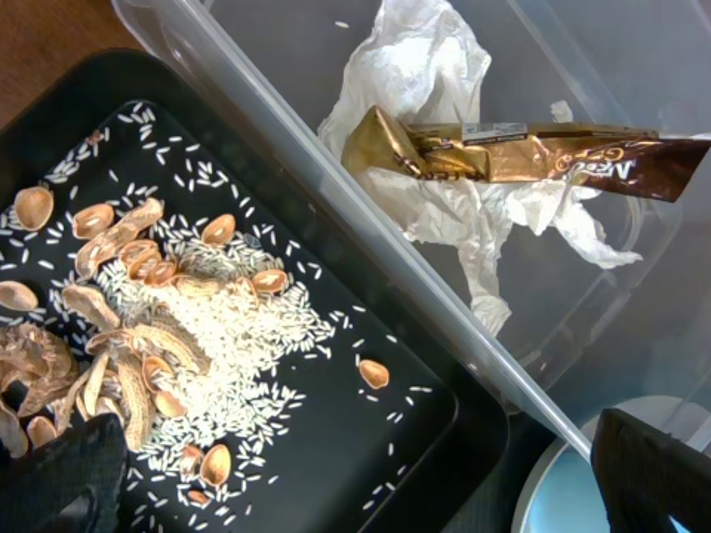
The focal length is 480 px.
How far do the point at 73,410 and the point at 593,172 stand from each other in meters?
0.274

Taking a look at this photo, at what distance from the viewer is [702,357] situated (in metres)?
0.231

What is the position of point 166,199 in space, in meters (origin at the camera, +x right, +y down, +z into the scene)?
(-0.094, -0.034, 0.241)

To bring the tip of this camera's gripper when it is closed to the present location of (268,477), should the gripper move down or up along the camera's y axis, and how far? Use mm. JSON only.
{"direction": "down", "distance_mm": 81}

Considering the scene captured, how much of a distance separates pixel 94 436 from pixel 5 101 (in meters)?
0.210

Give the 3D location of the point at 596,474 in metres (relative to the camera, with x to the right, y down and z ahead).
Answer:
(0.048, 0.042, 0.095)

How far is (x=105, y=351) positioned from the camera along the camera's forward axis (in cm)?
23.0

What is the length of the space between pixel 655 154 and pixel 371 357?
174 mm

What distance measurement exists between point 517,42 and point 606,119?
2.95 inches

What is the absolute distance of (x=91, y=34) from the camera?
23.1 cm

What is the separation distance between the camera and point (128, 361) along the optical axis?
0.766 ft

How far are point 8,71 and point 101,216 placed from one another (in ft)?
0.253

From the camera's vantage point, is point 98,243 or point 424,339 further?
point 424,339

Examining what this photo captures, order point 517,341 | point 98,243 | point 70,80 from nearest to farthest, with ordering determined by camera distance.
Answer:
point 70,80
point 98,243
point 517,341

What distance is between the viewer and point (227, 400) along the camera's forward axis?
0.831 ft

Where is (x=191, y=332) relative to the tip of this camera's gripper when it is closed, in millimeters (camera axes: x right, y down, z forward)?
(-83, -1, 148)

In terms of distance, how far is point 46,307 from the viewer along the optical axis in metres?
0.229

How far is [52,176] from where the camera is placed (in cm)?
22.8

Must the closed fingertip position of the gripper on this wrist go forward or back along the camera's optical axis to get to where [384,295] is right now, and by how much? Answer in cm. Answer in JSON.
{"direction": "forward", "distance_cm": 16.6}

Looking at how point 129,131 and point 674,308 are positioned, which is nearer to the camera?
point 129,131

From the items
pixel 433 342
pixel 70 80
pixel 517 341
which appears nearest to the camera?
pixel 70 80

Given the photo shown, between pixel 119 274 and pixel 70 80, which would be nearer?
pixel 70 80

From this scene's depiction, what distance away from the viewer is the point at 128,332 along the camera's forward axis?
234 mm

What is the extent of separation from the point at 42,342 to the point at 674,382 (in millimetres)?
298

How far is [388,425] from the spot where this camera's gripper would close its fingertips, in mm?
194

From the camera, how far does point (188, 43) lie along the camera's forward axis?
0.201 meters

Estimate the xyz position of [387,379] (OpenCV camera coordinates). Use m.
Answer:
(0.018, 0.065, 0.274)
